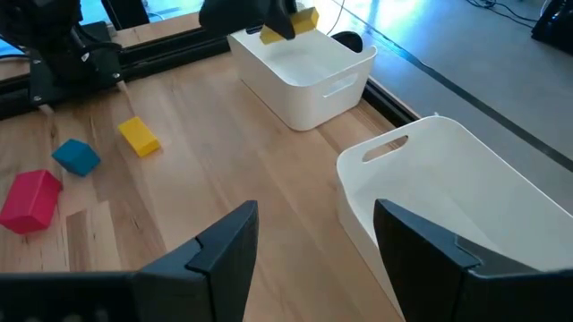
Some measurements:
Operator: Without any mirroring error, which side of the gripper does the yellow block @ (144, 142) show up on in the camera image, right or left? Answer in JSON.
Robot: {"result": "left"}
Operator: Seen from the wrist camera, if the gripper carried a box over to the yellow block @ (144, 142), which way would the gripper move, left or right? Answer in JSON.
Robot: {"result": "left"}
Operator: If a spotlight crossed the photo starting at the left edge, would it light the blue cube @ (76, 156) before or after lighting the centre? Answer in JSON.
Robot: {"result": "before"}
